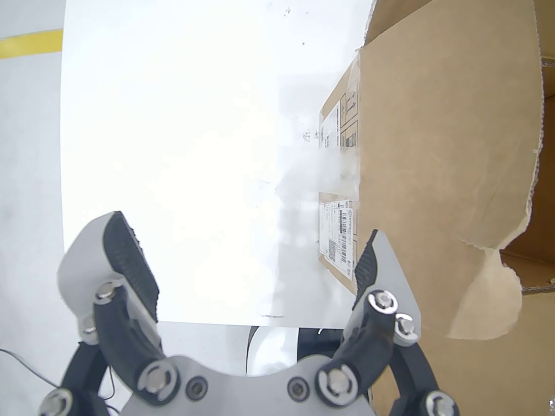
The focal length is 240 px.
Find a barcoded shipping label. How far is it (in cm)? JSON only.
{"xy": [335, 220], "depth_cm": 30.4}
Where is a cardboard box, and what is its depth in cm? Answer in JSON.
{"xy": [446, 81], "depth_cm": 14.0}
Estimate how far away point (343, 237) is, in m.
0.272
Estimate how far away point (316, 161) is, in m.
0.377
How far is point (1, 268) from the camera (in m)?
1.030
